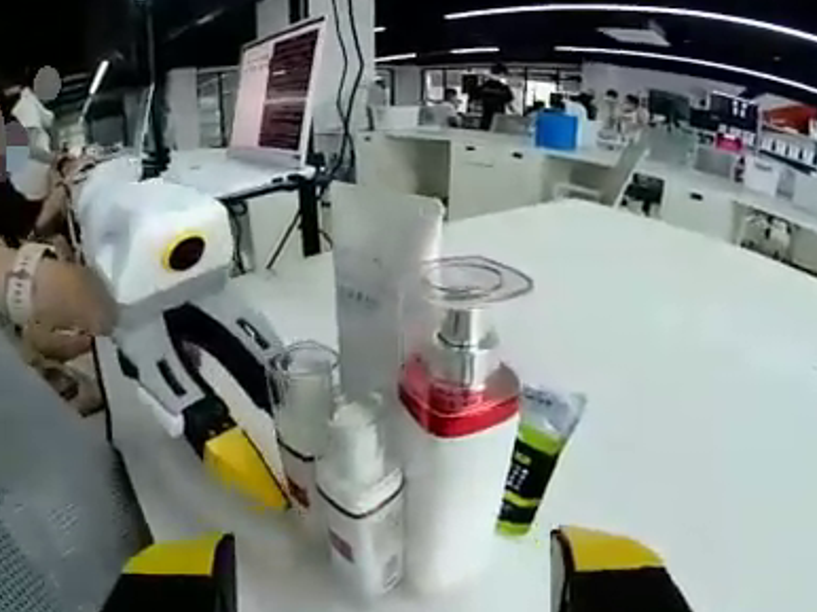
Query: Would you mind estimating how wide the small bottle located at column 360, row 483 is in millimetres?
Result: 33 mm
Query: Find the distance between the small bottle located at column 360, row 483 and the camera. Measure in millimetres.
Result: 158 mm
